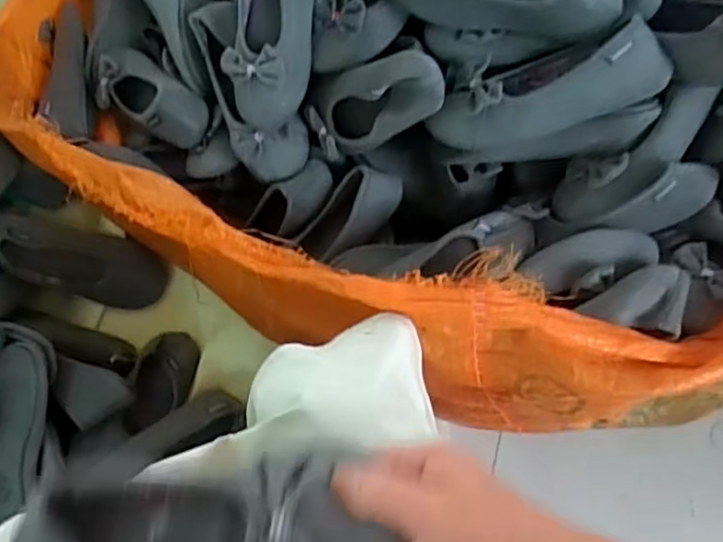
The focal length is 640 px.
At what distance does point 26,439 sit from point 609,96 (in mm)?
736

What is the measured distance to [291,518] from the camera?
32.2 centimetres

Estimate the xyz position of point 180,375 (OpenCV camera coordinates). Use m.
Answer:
(-0.247, 0.142, 0.858)

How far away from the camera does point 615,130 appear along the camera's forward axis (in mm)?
687

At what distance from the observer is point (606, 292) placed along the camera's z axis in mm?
652

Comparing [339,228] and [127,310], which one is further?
[127,310]

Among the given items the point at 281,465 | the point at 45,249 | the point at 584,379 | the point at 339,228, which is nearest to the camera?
the point at 281,465

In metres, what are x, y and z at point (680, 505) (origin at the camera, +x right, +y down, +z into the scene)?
(0.427, 0.315, 0.866)

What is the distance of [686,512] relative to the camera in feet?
2.828

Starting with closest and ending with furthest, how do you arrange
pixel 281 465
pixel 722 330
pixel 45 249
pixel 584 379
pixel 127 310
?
pixel 281 465 < pixel 584 379 < pixel 722 330 < pixel 45 249 < pixel 127 310

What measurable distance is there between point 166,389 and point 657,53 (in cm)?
69.4

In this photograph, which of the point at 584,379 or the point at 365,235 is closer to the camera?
the point at 584,379

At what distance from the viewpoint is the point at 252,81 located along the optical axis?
0.737 m

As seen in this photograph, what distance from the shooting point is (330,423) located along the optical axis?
1.405ft

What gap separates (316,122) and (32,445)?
503 millimetres

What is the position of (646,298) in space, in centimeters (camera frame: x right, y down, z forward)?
(27.7, 2.7, 63.0)

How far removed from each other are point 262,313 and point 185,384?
0.204 metres

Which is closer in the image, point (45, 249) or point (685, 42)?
point (685, 42)

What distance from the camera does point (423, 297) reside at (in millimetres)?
560

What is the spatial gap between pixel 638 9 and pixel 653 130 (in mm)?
121

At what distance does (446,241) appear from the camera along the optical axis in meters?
0.699

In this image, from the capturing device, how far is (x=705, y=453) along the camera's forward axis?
2.877 feet

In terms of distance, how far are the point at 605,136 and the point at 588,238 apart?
0.363 feet
